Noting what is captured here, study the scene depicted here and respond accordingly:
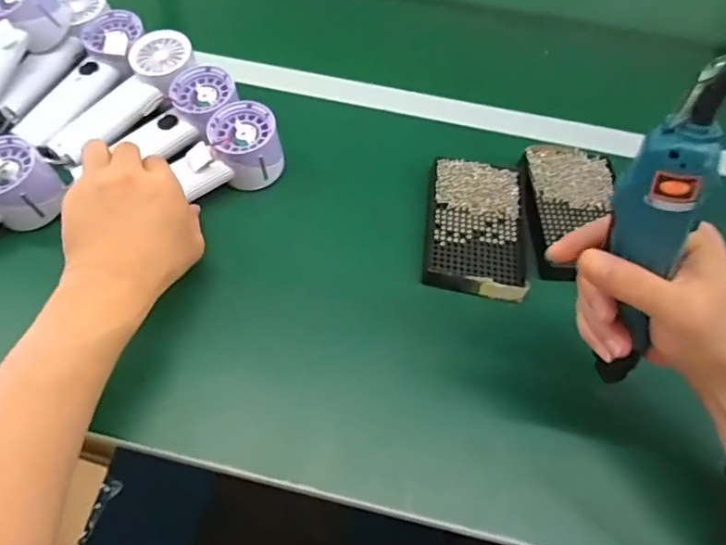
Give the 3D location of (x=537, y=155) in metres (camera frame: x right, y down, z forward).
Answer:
(0.178, -0.123, 0.556)

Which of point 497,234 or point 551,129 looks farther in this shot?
point 551,129

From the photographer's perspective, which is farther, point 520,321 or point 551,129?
point 551,129

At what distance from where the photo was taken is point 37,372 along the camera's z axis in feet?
1.08

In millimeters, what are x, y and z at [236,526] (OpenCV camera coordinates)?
(-125, 244, 555)

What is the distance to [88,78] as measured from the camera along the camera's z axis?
540 mm

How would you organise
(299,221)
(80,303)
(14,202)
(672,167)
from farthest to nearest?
(299,221), (14,202), (80,303), (672,167)

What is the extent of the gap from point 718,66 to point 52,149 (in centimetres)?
52.0

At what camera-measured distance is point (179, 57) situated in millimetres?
531

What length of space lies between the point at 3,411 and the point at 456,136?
472mm

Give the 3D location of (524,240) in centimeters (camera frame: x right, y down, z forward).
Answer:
(15.0, -3.3, 51.5)

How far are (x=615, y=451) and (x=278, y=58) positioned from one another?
2.951 feet

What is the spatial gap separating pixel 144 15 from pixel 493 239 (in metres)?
0.89

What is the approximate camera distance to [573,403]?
19.44 inches

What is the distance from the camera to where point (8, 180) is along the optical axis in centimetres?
44.8

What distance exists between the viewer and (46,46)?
0.53 meters

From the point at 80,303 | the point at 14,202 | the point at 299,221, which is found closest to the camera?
the point at 80,303

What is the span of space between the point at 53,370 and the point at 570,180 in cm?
47.8

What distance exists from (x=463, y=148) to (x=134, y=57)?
35.9cm

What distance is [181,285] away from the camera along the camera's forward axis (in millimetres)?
547

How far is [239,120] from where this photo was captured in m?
0.50

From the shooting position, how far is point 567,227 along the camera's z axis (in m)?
0.53
